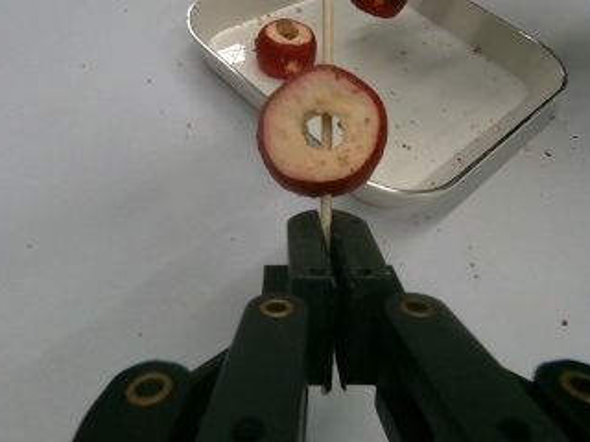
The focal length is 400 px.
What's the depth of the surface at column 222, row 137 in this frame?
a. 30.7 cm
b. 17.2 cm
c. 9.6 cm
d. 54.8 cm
b
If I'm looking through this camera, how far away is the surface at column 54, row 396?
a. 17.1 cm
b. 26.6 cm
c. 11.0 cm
c
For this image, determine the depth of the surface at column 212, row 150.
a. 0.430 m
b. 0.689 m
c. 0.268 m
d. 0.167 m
d
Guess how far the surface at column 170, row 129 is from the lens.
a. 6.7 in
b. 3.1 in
a
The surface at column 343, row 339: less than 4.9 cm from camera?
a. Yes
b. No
b
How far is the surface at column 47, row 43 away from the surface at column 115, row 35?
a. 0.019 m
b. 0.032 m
b
